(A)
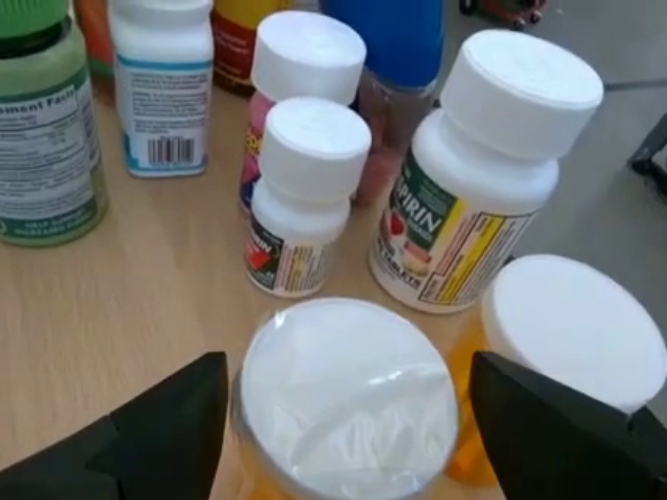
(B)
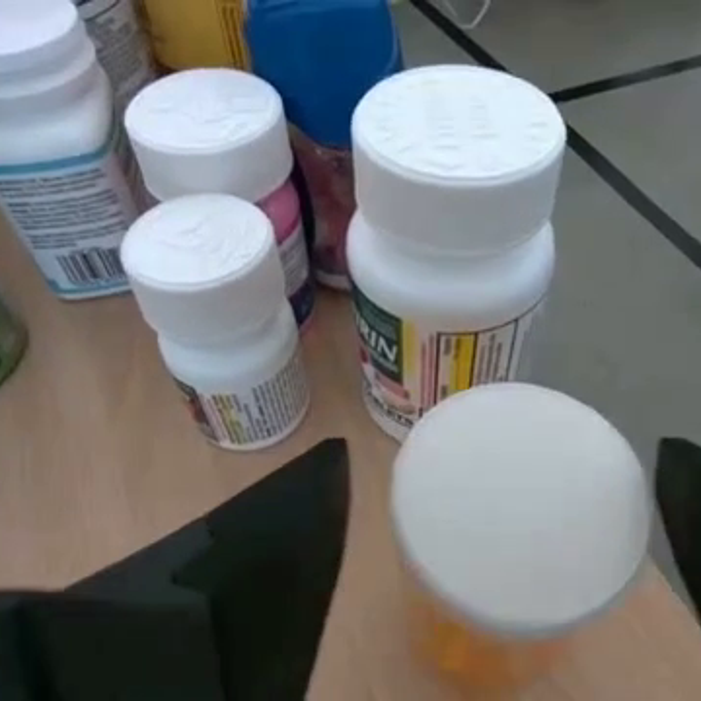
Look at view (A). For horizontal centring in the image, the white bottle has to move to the right.
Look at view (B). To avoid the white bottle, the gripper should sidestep right.
